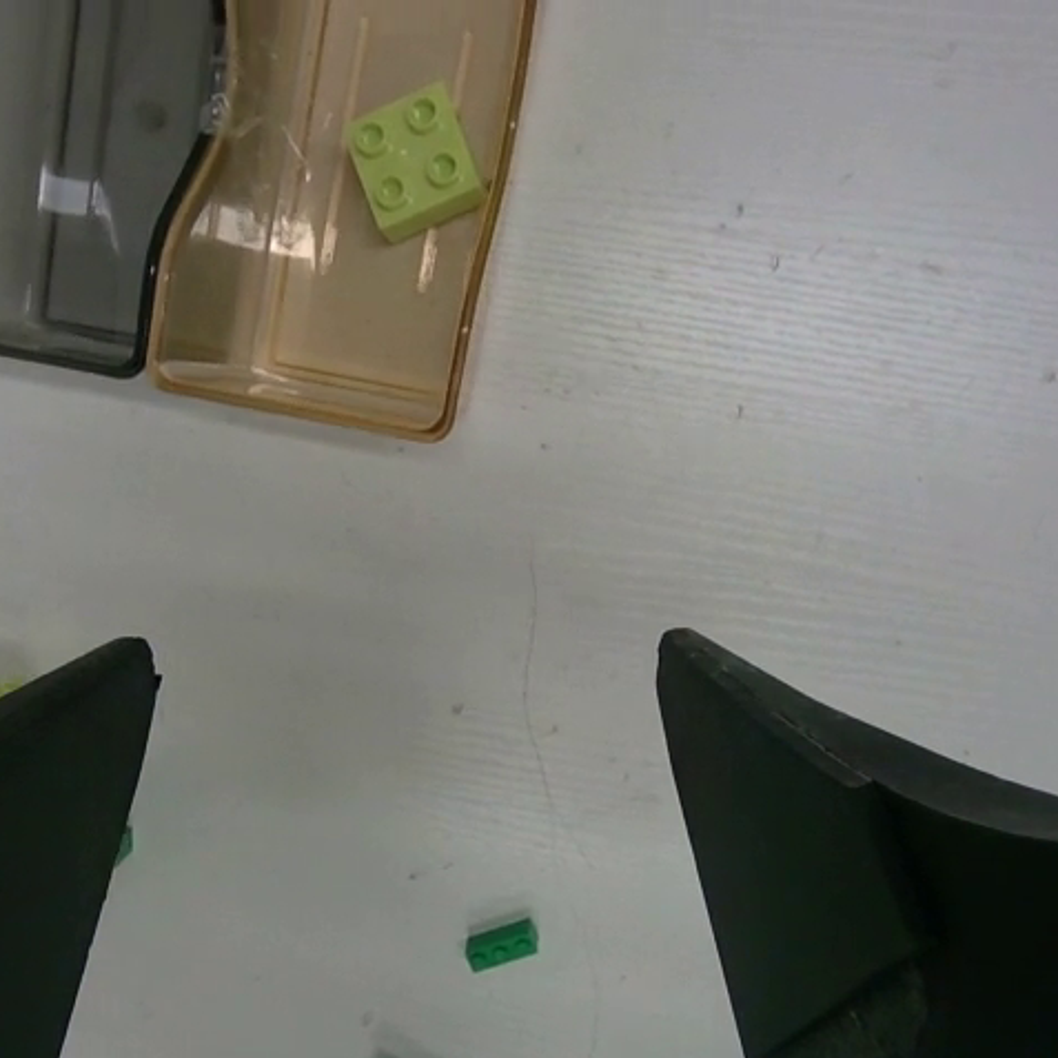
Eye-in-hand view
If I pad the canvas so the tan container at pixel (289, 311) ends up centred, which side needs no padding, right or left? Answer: right
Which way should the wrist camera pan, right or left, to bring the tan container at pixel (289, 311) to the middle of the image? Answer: left
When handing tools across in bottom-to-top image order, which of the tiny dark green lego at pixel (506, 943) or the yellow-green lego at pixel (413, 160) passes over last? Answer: the yellow-green lego
